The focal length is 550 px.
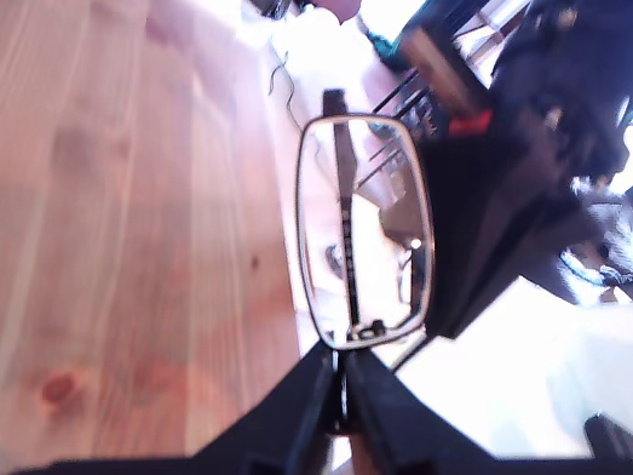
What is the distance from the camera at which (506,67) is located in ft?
0.821

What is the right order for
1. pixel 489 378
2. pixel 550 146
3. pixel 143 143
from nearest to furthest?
pixel 550 146
pixel 143 143
pixel 489 378

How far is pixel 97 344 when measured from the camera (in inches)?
10.86

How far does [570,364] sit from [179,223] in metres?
0.511

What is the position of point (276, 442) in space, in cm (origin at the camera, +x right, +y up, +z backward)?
(-0.6, -3.1, -8.4)

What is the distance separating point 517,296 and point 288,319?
0.395 metres

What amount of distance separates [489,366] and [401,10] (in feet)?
10.902

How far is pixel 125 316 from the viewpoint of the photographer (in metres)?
0.295

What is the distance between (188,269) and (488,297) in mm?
192

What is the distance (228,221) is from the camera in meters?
0.397

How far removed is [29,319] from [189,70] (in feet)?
0.953

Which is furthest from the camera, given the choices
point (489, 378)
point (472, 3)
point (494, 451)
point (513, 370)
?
point (472, 3)

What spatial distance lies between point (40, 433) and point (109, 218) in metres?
0.131

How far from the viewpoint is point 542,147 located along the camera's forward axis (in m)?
0.215

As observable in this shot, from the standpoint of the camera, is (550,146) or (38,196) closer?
(550,146)

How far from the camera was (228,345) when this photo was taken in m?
0.330

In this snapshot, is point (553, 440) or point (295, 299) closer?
point (295, 299)

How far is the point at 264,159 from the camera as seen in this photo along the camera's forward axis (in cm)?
48.0

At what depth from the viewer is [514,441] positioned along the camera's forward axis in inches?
18.50

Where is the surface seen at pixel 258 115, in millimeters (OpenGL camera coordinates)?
(-55, 115, -517)

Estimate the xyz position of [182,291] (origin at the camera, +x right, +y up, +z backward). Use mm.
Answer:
(-81, -32, -331)

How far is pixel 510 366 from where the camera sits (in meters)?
0.548

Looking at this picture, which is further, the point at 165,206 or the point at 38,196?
the point at 165,206
